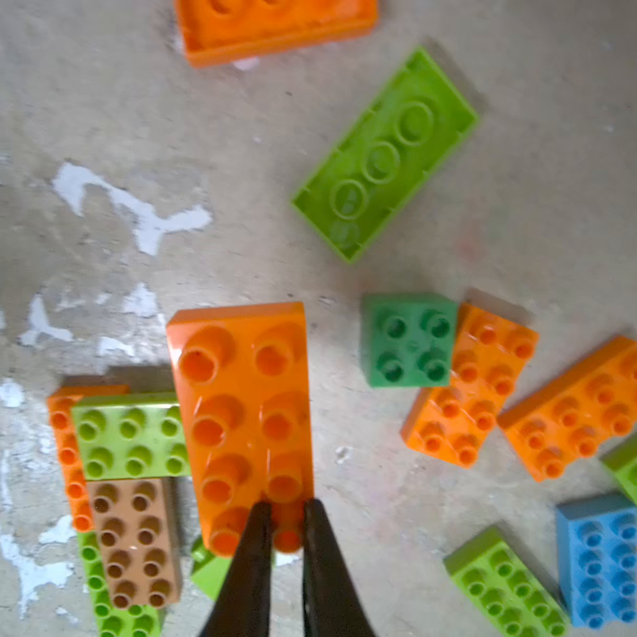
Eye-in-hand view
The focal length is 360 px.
If the arm drove the camera straight at either of the long orange lego brick near (x=246, y=397) or the brown brick near (x=134, y=540) at the same speed, which would leave more time to stop before impact?
(a) the brown brick (b) the long orange lego brick
Answer:
a
Is it accurate to tell a viewer of this photo that the brown brick near (x=134, y=540) sits on the left side of the long orange lego brick near (x=246, y=397)?
(a) yes (b) no
Answer:
a
In a horizontally flipped, selfie-style version of this photo, is the brown brick near (x=134, y=540) on the right or left?
(a) left (b) right
Answer:
b
If you spun the picture half a turn, which of the brown brick near (x=134, y=540) or the long orange lego brick near (x=246, y=397) would sit lower in the frame?
(a) the long orange lego brick (b) the brown brick
Answer:
a
If the camera moved only as far as the long orange lego brick near (x=246, y=397) is away, would it still fall short of the brown brick near (x=134, y=540)?
(a) yes (b) no
Answer:
a
